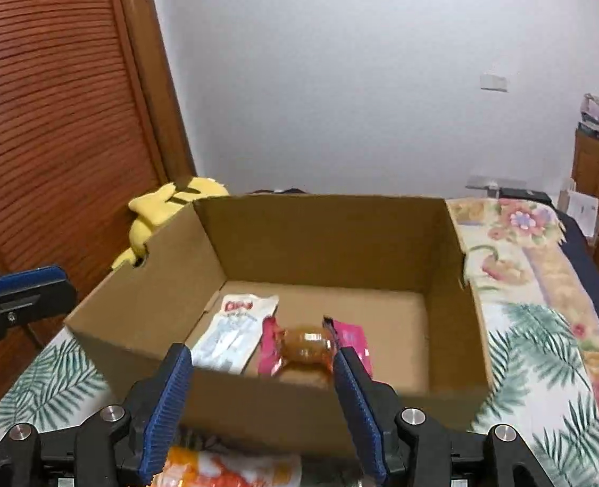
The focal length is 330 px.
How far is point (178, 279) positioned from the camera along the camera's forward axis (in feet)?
1.178

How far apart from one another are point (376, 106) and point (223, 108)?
3.137ft

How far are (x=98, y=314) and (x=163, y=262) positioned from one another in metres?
0.105

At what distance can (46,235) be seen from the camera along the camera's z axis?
2.213 ft

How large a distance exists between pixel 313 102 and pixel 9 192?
163.8 centimetres

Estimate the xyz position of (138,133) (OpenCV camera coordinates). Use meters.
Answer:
(-0.553, -0.397, 1.008)

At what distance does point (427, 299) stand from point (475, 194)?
5.924ft

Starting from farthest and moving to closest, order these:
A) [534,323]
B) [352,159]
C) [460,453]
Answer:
[352,159]
[534,323]
[460,453]

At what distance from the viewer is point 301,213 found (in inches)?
14.64

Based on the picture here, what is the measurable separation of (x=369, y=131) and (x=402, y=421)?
192.7cm

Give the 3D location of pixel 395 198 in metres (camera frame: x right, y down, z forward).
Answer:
(0.102, -0.048, 0.335)

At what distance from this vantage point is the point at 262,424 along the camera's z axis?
19.8 centimetres

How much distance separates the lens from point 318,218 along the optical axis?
14.56 inches

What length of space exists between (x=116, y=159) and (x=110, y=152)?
1.28 inches

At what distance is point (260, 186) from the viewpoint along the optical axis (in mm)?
2204

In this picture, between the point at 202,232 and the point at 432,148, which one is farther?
the point at 432,148

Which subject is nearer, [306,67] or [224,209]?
[224,209]

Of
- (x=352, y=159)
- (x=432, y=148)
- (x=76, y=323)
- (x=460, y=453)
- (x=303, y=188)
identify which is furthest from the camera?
(x=303, y=188)

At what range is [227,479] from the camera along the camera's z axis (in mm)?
197

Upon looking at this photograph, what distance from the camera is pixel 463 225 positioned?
40.16 inches

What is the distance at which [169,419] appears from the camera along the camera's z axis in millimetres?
77

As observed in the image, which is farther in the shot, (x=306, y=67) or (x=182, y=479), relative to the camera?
(x=306, y=67)

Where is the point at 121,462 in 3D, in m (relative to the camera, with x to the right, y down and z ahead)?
(-0.039, 0.050, 0.054)
